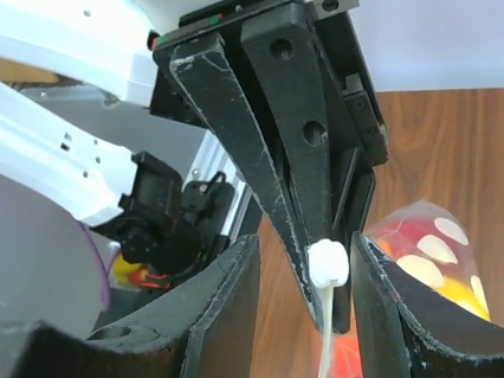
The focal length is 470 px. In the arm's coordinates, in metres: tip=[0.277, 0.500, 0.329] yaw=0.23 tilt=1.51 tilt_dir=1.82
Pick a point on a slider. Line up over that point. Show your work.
Slider: at (327, 263)
Going straight down, the gripper lands at: (324, 276)
Offset right in the image ≈ 0.002 m
Offset up in the image ≈ 0.005 m
Image right, in the arm's axes = (cos(yaw), sin(yaw)) = (cos(0.23), sin(0.23)) = (0.974, 0.228)
Image up, in the arm's axes = (-sin(yaw), cos(yaw)) = (-0.228, 0.974)
Move = offset right × image right + offset up × image up = 0.002 × (0.974, 0.228) + 0.005 × (-0.228, 0.974) = (0.001, 0.005) m
Goal = tip + move = (0.277, 0.500) + (0.001, 0.005) = (0.278, 0.505) m
Distance to move = √(0.001² + 0.005²) = 0.005 m
Lined up already (within 0.02 m)? 0.005 < 0.02, so yes
